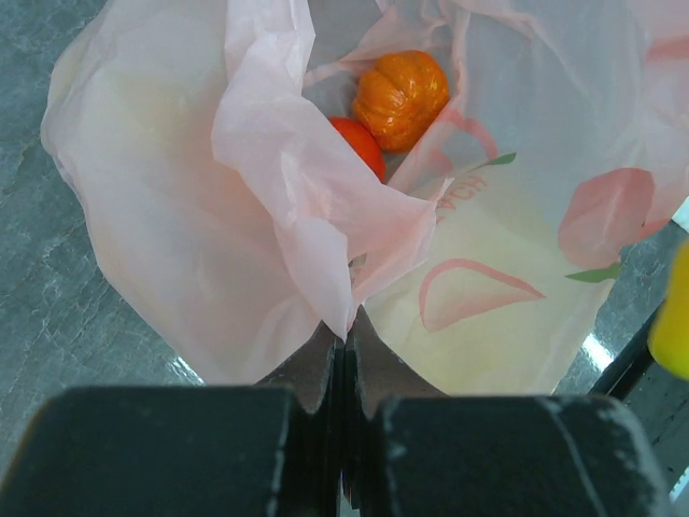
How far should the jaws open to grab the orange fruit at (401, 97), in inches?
2.9 inches
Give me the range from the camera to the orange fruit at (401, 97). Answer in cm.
31.4 centimetres
